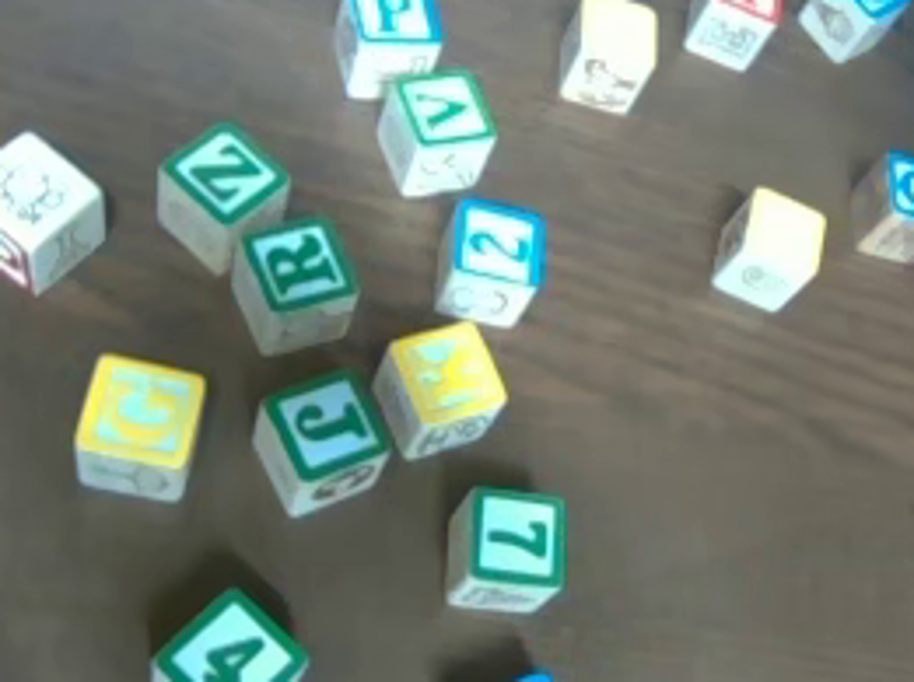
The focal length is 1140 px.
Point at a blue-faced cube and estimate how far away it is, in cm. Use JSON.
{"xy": [492, 239], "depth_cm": 38.3}
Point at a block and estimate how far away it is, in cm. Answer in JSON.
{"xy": [26, 201], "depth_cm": 33.4}
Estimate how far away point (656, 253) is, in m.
0.443
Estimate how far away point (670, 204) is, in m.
0.455
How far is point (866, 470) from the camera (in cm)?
43.9
